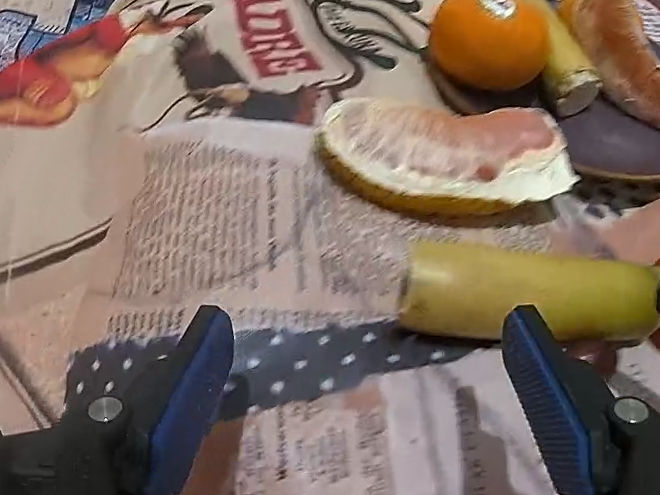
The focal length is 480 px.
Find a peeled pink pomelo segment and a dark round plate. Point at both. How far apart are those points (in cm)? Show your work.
Peeled pink pomelo segment: pixel (405, 156), depth ≈ 20.8 cm
Dark round plate: pixel (609, 146), depth ≈ 25.1 cm
Gap in the image plane ≈ 12.2 cm
Depth gap = 25.1 − 20.8 = 4.3 cm
Distance = √(gap in the image plane² + depth gap²) = √(12.2² + 4.3²) = 12.9 cm
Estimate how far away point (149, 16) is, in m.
0.295
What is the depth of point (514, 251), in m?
0.174
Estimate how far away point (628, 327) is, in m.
0.165
